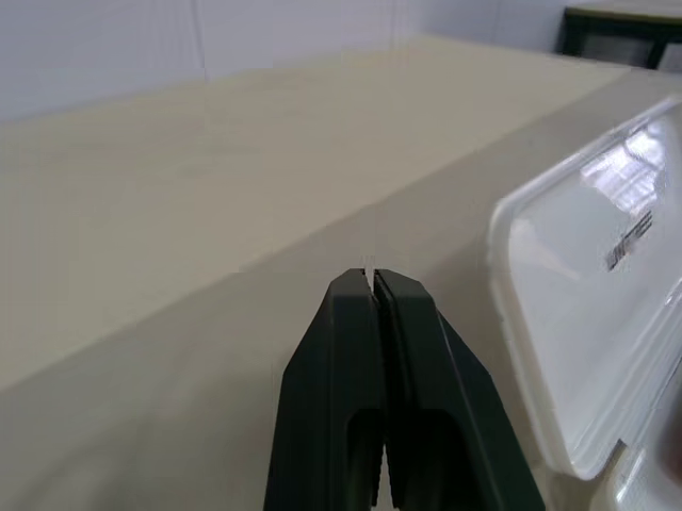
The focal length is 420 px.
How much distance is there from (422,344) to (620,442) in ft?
0.38

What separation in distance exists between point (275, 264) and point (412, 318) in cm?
16.6

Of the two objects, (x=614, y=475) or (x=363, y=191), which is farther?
(x=363, y=191)

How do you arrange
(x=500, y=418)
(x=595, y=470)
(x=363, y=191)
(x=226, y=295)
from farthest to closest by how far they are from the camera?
(x=363, y=191)
(x=226, y=295)
(x=595, y=470)
(x=500, y=418)

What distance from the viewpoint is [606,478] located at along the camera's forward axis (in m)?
0.13

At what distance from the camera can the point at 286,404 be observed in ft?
0.20

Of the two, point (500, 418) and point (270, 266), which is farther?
point (270, 266)

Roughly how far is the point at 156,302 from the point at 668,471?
0.21 metres

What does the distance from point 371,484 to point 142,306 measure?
0.560 ft

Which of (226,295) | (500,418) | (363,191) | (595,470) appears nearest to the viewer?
(500,418)

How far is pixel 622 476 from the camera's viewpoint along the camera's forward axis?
0.13 m

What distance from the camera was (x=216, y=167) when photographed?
0.33 meters

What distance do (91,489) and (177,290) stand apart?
98 millimetres

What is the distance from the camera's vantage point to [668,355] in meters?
0.16

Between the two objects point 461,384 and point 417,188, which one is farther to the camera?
point 417,188

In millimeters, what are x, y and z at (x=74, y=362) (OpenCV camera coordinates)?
(-111, 43, 174)

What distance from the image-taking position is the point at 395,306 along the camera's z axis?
7.5 centimetres

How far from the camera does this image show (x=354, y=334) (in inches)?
2.71

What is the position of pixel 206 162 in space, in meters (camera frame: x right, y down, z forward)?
(-0.109, -0.079, 0.342)

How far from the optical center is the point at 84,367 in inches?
6.75

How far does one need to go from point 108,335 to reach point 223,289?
5.5cm

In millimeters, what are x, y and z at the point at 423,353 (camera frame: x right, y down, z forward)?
(13, 15, 66)

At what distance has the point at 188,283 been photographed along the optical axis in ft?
0.70
